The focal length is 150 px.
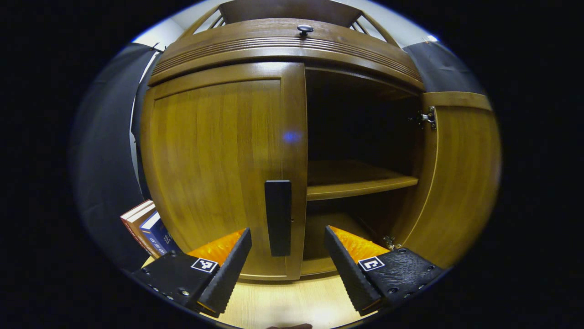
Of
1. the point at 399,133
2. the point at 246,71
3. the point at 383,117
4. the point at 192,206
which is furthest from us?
the point at 383,117

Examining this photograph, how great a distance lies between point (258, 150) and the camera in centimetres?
18.5

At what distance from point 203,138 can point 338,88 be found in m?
0.282

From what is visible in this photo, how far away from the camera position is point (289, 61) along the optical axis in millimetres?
154

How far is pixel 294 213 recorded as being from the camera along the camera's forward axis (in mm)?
220

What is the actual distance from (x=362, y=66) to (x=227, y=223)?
0.363 m

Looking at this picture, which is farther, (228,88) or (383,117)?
(383,117)

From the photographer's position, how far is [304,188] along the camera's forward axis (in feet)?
0.688

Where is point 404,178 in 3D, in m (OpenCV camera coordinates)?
(0.246, 0.032, 0.247)

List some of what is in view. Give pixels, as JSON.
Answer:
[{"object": "pale table", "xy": [283, 304]}]

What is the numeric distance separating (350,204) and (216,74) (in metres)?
0.692

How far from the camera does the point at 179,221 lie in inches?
7.63

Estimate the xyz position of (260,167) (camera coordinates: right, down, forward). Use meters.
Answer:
(-0.042, 0.003, 0.193)

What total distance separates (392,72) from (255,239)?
0.429 metres

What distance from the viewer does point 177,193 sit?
179mm

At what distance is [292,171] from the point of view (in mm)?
200

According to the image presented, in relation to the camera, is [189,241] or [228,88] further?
[189,241]

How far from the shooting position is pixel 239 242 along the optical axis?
10.9cm
